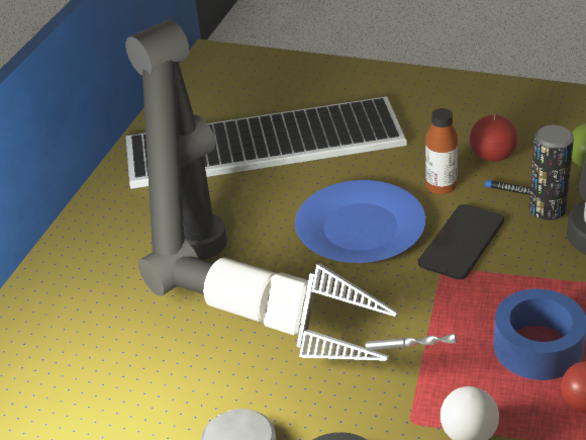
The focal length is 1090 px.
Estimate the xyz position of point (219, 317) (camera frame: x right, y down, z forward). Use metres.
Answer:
(-0.097, 0.128, 1.442)

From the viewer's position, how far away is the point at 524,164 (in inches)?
65.02

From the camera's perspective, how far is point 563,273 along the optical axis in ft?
4.776

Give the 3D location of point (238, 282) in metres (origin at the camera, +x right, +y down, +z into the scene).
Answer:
(-0.066, 0.076, 1.328)

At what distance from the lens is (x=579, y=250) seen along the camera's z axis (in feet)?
4.859

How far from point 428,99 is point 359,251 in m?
0.407

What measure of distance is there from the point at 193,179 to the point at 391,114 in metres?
0.433

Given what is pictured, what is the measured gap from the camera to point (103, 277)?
1.521 meters

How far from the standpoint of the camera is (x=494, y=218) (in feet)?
5.058

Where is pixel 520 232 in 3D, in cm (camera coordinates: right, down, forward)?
(32.3, 1.7, 152.9)

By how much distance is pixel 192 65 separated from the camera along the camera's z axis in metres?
1.951

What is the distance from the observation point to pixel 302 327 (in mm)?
1319

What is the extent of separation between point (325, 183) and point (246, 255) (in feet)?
0.639

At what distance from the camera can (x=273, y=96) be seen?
6.075ft

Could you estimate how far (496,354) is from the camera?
4.411ft

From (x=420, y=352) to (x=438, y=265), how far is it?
0.157 m
